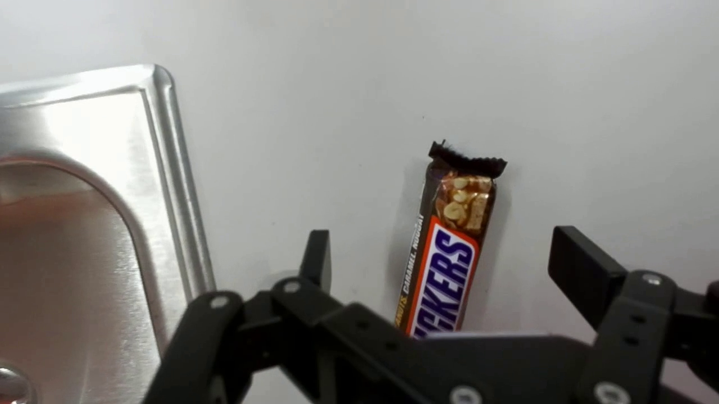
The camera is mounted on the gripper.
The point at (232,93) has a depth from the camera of 0.187 m.
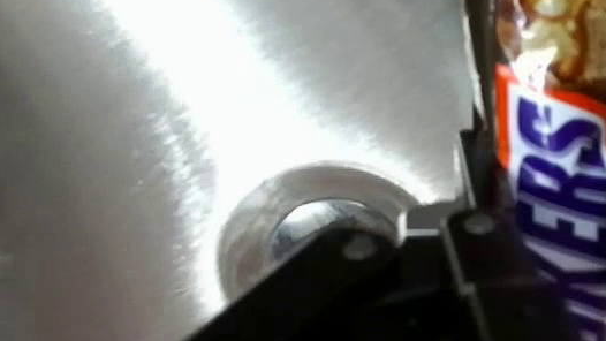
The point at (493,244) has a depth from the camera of 0.117 m.
